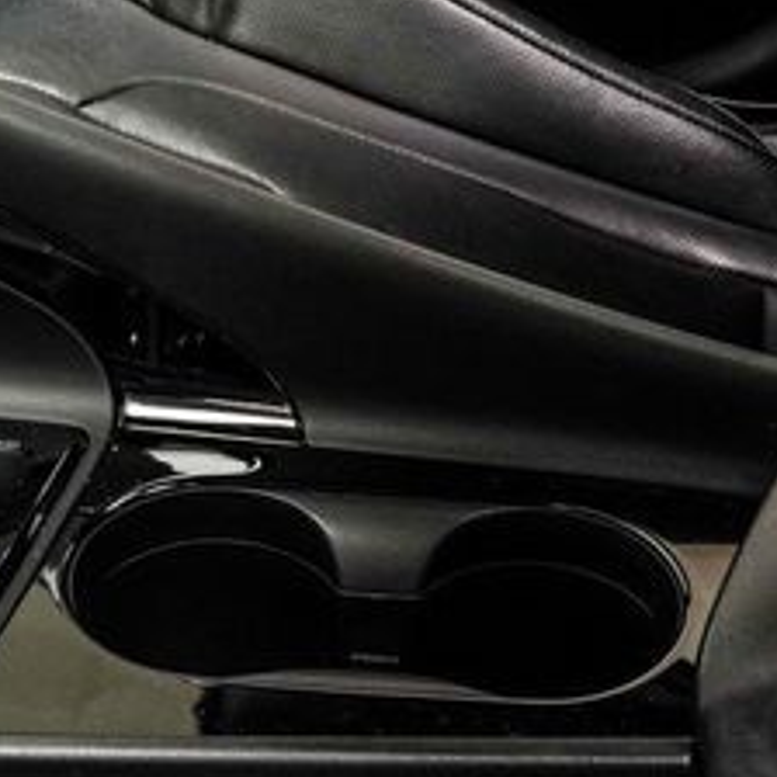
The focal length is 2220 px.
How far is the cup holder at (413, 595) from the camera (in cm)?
68.0
